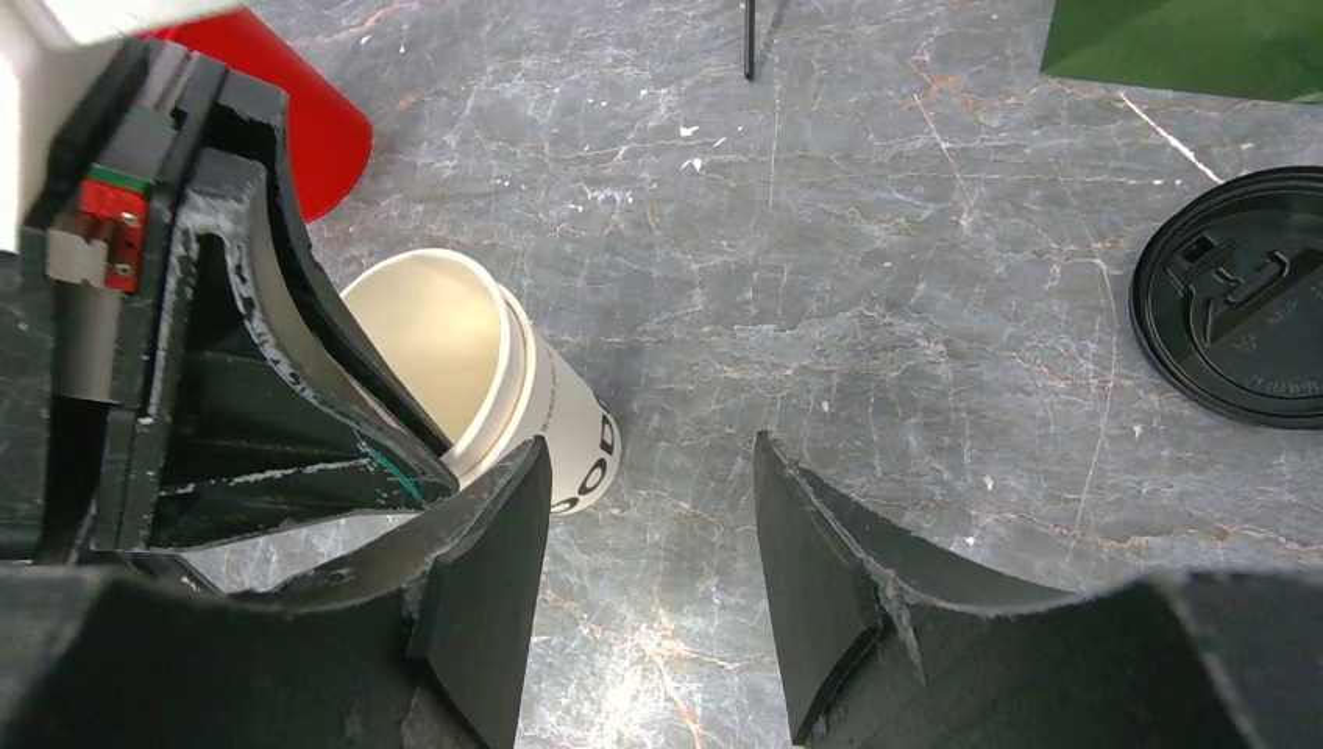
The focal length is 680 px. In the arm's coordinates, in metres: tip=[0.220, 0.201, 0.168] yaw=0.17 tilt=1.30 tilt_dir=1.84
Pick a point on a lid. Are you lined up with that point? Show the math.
Lid: at (1228, 272)
Going straight down, the gripper lands at: (783, 552)
Offset right in the image ≈ 0.176 m
Offset up in the image ≈ 0.090 m
Image right, in the arm's axes = (cos(yaw), sin(yaw)) = (cos(0.17), sin(0.17)) = (0.986, 0.169)
Image up, in the arm's axes = (-sin(yaw), cos(yaw)) = (-0.169, 0.986)
Move = offset right * image right + offset up * image up = 0.176 * (0.986, 0.169) + 0.090 * (-0.169, 0.986) = (0.158, 0.118) m
Target = tip + move = (0.220, 0.201) + (0.158, 0.118) = (0.378, 0.319) m
Length of the move = sqrt(0.158^2 + 0.118^2) = 0.197 m
Lined up (within 0.02 m)? 0.197 >= 0.02, so no
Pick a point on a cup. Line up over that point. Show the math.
Cup: at (475, 362)
Going straight down, the gripper lands at: (783, 552)
Offset right in the image ≈ -0.112 m
Offset up in the image ≈ 0.073 m
Image right, in the arm's axes = (cos(yaw), sin(yaw)) = (cos(0.17), sin(0.17)) = (0.986, 0.169)
Image up, in the arm's axes = (-sin(yaw), cos(yaw)) = (-0.169, 0.986)
Move = offset right * image right + offset up * image up = -0.112 * (0.986, 0.169) + 0.073 * (-0.169, 0.986) = (-0.123, 0.053) m
Target = tip + move = (0.220, 0.201) + (-0.123, 0.053) = (0.097, 0.254) m
Length of the move = sqrt((-0.123)^2 + 0.053^2) = 0.134 m
Lined up already (within 0.02 m)? 0.134 >= 0.02, so no
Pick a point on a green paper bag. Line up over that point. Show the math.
Green paper bag: at (1233, 47)
Going straight down, the gripper lands at: (783, 552)
Offset right in the image ≈ 0.200 m
Offset up in the image ≈ 0.186 m
Image right, in the arm's axes = (cos(yaw), sin(yaw)) = (cos(0.17), sin(0.17)) = (0.986, 0.169)
Image up, in the arm's axes = (-sin(yaw), cos(yaw)) = (-0.169, 0.986)
Move = offset right * image right + offset up * image up = 0.200 * (0.986, 0.169) + 0.186 * (-0.169, 0.986) = (0.166, 0.217) m
Target = tip + move = (0.220, 0.201) + (0.166, 0.217) = (0.386, 0.418) m
Length of the move = sqrt(0.166^2 + 0.217^2) = 0.273 m
Lined up already (within 0.02 m)? 0.273 >= 0.02, so no
